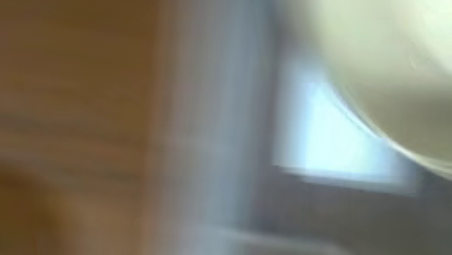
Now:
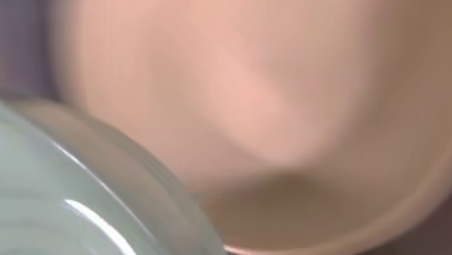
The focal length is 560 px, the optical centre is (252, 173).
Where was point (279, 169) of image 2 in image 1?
out of view
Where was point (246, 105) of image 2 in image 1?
[450, 15]
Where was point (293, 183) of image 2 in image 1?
out of view
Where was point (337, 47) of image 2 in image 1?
out of view
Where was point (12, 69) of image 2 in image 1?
out of view
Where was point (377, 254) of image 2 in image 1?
out of view
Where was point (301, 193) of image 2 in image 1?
out of view
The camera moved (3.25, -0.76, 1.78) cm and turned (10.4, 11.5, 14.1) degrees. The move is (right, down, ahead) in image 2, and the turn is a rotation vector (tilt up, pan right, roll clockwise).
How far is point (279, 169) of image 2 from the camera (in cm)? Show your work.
Same point in image 1: out of view, so can't triangulate
Depth ≈ 31.5 cm
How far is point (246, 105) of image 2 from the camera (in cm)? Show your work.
Same point in image 1: (450, 15)
Lens distortion: small
With the camera's turn undone = (450, 15) rotated by (-10.4, -11.5, -14.1) degrees = (298, 98)
Parallax in x = 298 − 246 = 52 px
Pixels from centre = 298 − 252 = 46 px
Depth = (focal length × move right − pixels from centre × move ahead) ÷ parallax = (560 × 3.25 − 46 × 1.78) ÷ 52 = (1820 − 81.88) ÷ 52 = 1738.12 ÷ 52 = 33.4 cm
